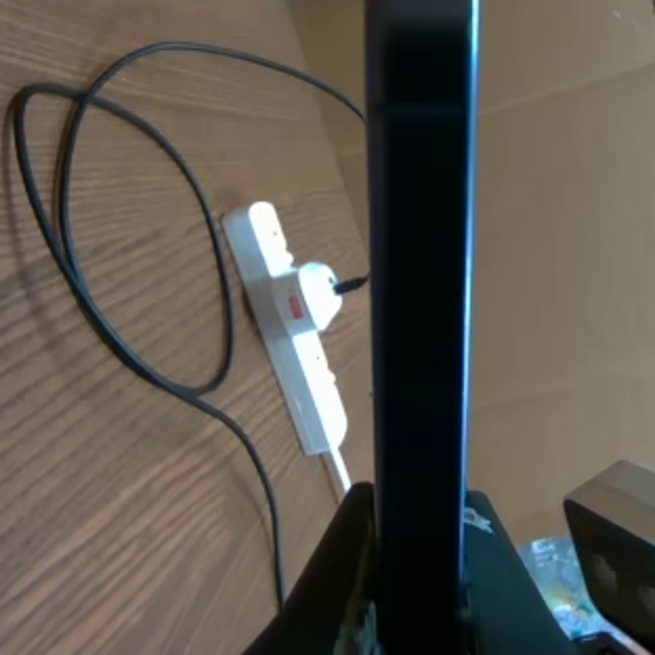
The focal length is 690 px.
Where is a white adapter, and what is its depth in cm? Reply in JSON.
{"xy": [290, 294], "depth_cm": 50.9}
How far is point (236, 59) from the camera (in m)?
0.644
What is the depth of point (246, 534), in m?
0.431
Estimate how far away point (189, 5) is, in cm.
57.3
